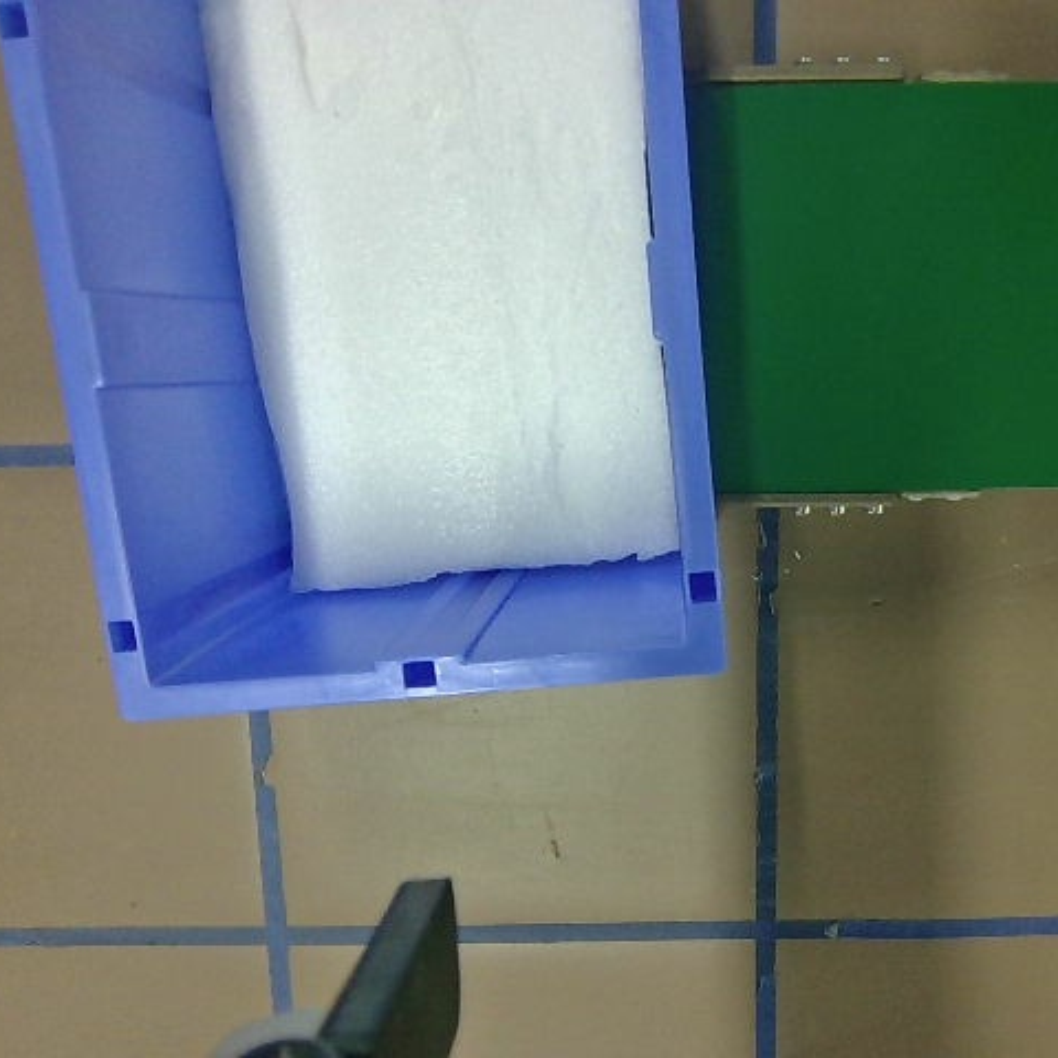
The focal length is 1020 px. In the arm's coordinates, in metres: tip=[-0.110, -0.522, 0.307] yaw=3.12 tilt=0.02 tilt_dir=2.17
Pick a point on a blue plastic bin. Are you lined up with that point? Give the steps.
Blue plastic bin: pixel (206, 629)
Where the gripper would land: (716, 641)
Error right in the picture ≈ -0.182 m
Error up in the picture ≈ 0.000 m
Picture right, in the arm's axes = (cos(yaw), sin(yaw)) = (cos(3.12), sin(3.12)) = (-1.000, 0.022)
Picture up, in the arm's axes = (-sin(yaw), cos(yaw)) = (-0.022, -1.000)
Move = error right × picture right + error up × picture up = -0.182 × (-1.000, 0.022) + 0.000 × (-0.022, -1.000) = (0.182, -0.004) m
New position = tip + move = (-0.110, -0.522) + (0.182, -0.004) = (0.072, -0.526) m
Distance to move = √(0.182² + (-0.004)²) = 0.182 m
Lined up (within 0.02 m)? 0.182 ≥ 0.02, so no
